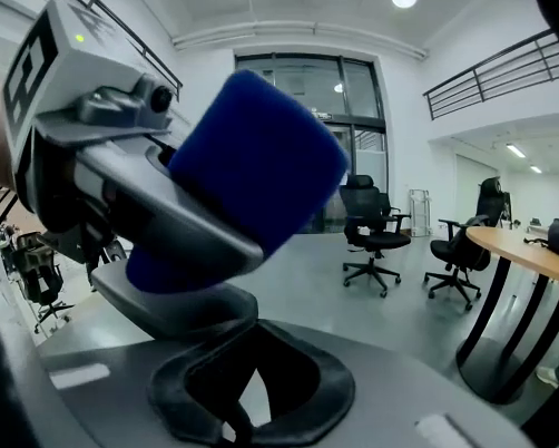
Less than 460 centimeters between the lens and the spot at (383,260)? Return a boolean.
True
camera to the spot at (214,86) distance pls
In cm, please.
285 centimeters.
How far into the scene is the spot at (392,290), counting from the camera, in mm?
Somewhere near 1469 millimeters.
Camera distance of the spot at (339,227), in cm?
It's 378 centimeters away.
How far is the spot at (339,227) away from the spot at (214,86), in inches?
About 162 inches apart.
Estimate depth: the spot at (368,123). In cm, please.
337 centimeters, roughly.
